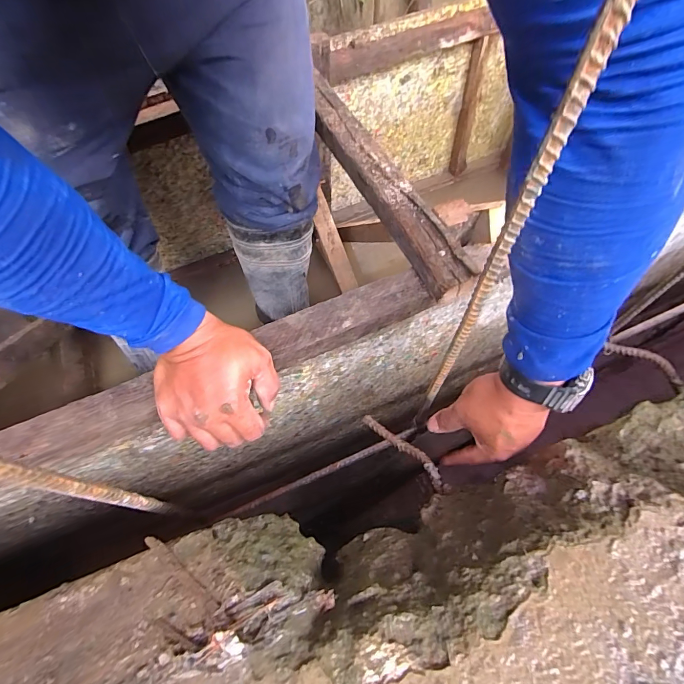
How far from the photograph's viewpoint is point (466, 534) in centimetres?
30.9

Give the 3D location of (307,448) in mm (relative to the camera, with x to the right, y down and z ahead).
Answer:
(-63, 196, 690)

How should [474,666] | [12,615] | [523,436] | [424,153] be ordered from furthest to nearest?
[424,153]
[523,436]
[12,615]
[474,666]

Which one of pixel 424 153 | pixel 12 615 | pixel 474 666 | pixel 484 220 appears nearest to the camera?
pixel 474 666

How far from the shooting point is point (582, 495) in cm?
28.7

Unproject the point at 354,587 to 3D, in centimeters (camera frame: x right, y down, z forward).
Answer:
(1.0, 19.0, 28.9)

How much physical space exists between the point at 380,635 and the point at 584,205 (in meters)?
0.30

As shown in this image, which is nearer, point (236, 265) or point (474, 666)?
point (474, 666)

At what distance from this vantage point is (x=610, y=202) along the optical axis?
21.7 cm

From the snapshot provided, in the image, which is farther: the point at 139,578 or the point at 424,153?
the point at 424,153

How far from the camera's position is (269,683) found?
0.23 metres

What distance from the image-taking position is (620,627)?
22.9 cm

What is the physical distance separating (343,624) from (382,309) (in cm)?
28.9

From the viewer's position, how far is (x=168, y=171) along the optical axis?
2.631ft

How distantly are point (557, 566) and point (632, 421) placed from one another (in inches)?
7.55

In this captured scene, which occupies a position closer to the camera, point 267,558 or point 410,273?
point 267,558

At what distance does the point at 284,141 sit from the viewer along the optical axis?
503mm

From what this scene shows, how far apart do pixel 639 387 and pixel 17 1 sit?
1091 mm

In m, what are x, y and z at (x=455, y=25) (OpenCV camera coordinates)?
(0.230, -0.641, 0.759)

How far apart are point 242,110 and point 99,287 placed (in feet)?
0.95

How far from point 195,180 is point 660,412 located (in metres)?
0.91

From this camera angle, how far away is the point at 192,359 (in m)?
0.36

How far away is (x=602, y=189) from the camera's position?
21.6 centimetres
